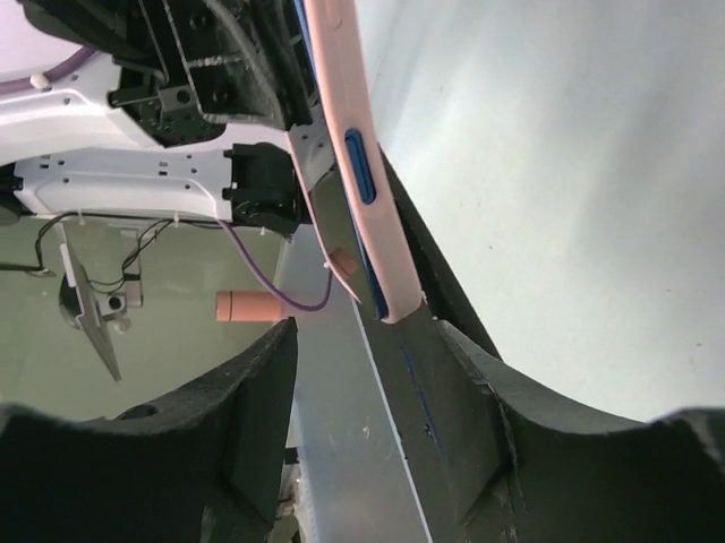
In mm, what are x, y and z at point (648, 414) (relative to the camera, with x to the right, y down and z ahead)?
(123, 61, 191)

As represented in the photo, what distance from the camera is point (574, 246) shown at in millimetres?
234

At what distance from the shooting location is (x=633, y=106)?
20.4 centimetres

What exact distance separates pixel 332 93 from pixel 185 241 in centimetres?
89.7

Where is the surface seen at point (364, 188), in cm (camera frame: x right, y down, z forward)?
(-0.1, -2.2, 11.6)

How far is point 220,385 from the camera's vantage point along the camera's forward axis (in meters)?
0.089

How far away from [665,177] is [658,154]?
1.1 centimetres

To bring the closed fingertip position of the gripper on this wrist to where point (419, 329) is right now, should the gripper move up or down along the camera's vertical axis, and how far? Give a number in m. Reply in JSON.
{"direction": "down", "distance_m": 0.031}

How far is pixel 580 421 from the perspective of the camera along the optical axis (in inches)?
2.54

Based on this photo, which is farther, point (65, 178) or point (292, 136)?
point (65, 178)

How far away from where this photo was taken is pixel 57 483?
0.128ft

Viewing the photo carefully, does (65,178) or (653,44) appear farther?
(65,178)

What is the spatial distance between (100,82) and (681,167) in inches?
14.15

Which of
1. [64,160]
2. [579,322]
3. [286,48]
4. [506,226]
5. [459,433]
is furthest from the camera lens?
[64,160]

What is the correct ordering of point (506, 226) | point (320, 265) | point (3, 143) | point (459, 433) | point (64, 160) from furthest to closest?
1. point (320, 265)
2. point (64, 160)
3. point (3, 143)
4. point (506, 226)
5. point (459, 433)

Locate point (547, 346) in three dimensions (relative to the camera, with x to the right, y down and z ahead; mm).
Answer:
(101, 41, 248)

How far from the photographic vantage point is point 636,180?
0.201 metres

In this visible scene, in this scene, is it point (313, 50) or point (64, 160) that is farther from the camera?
point (64, 160)

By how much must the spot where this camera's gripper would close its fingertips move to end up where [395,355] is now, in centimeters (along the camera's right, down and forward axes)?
(2.8, 6.0, 27.0)

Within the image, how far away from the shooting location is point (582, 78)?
0.762ft

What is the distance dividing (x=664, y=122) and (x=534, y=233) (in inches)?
3.50

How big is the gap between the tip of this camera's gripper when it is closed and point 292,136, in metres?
0.075

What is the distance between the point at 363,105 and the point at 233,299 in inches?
34.34

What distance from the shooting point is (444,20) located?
36.8 centimetres

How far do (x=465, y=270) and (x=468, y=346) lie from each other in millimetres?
221

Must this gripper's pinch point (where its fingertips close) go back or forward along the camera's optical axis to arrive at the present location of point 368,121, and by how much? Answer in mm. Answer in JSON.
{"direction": "back", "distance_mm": 40}

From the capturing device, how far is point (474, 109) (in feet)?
1.065
